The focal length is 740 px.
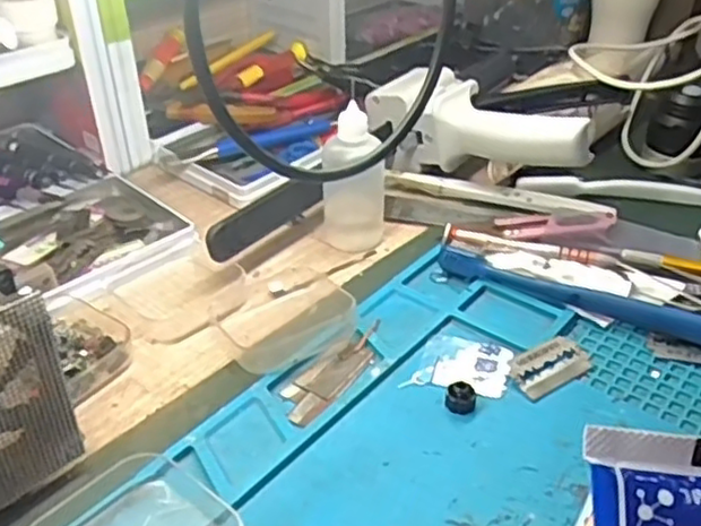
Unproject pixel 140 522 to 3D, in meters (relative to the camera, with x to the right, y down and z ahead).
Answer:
(-0.078, 0.096, 0.271)

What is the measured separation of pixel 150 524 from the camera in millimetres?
270

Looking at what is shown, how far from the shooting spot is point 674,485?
0.165 meters

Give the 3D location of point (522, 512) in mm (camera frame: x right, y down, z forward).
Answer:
(65, 94, 279)

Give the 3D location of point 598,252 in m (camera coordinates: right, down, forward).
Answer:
(0.132, -0.005, 0.399)

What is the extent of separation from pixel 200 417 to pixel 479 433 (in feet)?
0.394

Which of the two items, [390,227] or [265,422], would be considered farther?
[390,227]

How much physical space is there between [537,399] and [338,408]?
8.7 cm

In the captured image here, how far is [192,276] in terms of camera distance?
41.0cm

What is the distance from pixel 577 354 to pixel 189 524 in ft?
0.621

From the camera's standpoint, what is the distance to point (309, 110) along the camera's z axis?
1.883 ft

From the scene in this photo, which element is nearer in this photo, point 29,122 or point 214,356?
point 214,356

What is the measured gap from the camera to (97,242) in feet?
1.405

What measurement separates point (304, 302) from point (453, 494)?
0.141 metres

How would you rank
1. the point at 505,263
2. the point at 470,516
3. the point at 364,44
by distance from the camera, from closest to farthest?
the point at 470,516, the point at 505,263, the point at 364,44

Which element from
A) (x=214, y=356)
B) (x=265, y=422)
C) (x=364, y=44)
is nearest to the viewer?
(x=265, y=422)

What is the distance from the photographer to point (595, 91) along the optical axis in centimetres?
46.8

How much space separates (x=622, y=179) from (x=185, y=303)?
27.5 cm

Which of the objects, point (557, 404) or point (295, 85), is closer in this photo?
point (557, 404)

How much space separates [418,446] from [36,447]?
0.149 m

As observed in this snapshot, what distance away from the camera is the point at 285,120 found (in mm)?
572

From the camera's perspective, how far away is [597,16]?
2.101 feet

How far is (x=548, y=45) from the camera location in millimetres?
636
